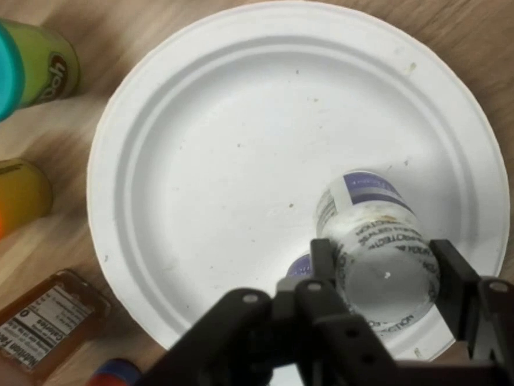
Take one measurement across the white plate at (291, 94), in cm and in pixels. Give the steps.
Actual size ≈ 20.2 cm
Edges: (88, 203), (484, 115)
Size in the image = √((484 - 88)² + (203 - 115)²) = 406 px
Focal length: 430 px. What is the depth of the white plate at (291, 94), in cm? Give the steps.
Distance = focal length · actual size / size in the image = 430 · 20.2 / 406 = 21.4 cm
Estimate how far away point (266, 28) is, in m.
0.195
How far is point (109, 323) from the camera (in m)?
0.284
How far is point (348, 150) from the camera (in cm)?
22.2
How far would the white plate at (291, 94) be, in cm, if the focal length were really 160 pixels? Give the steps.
Distance = focal length · actual size / size in the image = 160 · 20.2 / 406 = 8.0 cm
